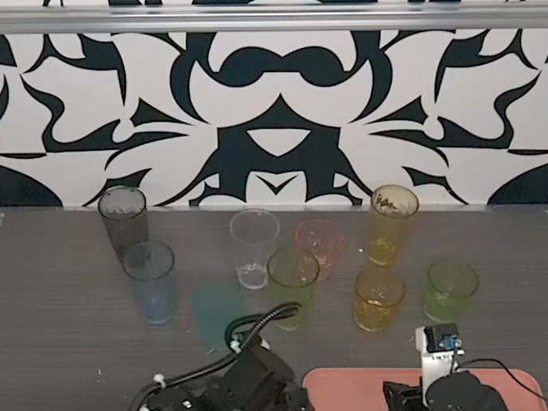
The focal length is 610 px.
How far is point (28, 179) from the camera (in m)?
1.225
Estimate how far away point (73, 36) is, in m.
0.993
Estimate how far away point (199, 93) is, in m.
1.085
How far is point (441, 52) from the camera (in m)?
1.032
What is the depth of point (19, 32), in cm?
99.3
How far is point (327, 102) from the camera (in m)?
1.104
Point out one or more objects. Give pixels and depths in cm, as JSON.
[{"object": "clear glass", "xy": [254, 232], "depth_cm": 103.1}, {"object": "blue glass", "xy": [153, 274], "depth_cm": 95.4}, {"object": "dark smoky glass", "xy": [123, 210], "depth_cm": 111.7}, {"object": "short amber glass", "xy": [374, 308], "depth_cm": 108.5}, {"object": "tall amber glass", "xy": [389, 216], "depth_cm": 104.6}]
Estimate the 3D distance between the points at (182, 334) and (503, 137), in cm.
71.4
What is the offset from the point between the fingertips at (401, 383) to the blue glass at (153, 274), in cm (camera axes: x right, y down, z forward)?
-35.3, -14.4, 15.0
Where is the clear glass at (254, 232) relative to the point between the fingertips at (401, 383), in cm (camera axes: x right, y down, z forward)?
-19.4, -21.4, 22.7
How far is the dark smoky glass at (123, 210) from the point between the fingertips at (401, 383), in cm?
59.5
